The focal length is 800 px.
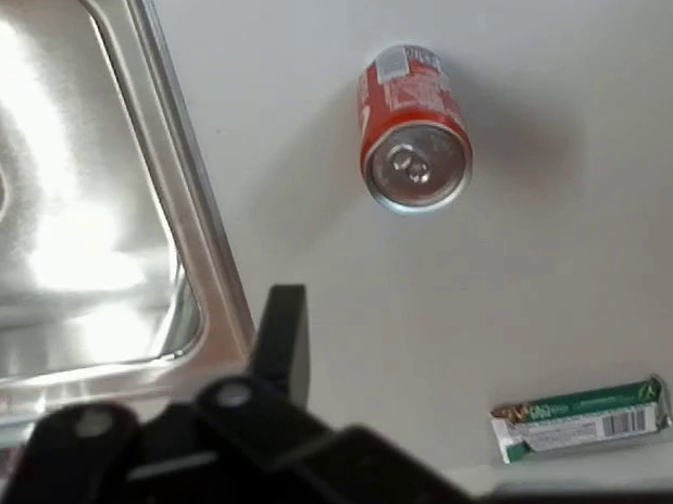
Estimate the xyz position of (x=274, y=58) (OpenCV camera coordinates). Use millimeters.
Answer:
(-37, -115, 473)

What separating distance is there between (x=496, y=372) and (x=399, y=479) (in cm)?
54.3

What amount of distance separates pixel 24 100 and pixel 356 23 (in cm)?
27.6

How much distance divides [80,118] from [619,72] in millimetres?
376

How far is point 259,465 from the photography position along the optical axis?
10.1 centimetres

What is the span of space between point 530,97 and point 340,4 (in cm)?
12.9

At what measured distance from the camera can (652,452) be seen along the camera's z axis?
0.661 meters

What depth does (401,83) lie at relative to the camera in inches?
16.27

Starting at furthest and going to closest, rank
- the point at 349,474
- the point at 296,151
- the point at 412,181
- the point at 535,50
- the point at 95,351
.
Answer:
the point at 95,351 → the point at 296,151 → the point at 535,50 → the point at 412,181 → the point at 349,474

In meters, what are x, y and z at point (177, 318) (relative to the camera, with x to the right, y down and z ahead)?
(-0.123, 0.052, 0.626)

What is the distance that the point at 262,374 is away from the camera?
0.127m

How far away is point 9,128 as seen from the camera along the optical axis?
0.612 meters

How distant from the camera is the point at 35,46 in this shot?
1.834 ft

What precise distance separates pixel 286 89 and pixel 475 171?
133 millimetres

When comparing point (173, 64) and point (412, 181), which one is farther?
point (173, 64)

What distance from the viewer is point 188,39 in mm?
467

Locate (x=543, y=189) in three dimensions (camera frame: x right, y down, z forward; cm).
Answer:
(13.6, -4.1, 52.0)

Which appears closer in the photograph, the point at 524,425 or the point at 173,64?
the point at 173,64

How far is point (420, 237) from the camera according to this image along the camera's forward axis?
0.545 meters

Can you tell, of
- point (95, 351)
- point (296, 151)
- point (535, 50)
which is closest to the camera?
point (535, 50)

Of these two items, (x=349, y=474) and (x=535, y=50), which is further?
(x=535, y=50)

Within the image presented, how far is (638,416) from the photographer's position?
23.99 inches

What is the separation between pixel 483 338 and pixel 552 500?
20.09 inches
